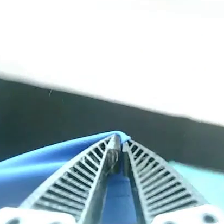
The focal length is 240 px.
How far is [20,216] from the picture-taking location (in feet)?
0.257

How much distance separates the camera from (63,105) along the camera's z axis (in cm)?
49.4

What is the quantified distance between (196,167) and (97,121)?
202mm

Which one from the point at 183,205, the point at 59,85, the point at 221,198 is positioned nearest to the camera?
the point at 183,205

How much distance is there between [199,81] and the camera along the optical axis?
45.5 cm

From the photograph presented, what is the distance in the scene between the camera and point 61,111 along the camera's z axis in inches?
19.10

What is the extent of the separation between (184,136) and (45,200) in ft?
1.351

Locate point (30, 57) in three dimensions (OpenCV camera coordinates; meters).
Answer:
(-0.155, -0.105, 0.486)

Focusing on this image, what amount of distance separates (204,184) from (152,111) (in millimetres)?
176

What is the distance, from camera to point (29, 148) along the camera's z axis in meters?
0.432

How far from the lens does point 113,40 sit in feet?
1.420

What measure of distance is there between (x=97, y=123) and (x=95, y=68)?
0.108 m

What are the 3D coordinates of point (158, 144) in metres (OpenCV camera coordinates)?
(0.086, 0.060, 0.454)

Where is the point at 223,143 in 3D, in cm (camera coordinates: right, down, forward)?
(21.9, 6.1, 46.5)

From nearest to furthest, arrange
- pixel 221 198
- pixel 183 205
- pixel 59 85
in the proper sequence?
pixel 183 205, pixel 221 198, pixel 59 85

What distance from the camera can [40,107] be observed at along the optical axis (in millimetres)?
488

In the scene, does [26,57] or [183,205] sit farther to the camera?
[26,57]

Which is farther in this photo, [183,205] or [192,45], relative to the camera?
[192,45]

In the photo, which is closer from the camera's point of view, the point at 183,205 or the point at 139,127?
the point at 183,205

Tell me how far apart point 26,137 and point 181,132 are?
28.5 centimetres

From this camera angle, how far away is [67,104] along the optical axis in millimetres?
498

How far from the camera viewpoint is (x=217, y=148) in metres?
0.457

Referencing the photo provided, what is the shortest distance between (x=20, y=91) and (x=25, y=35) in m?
0.112
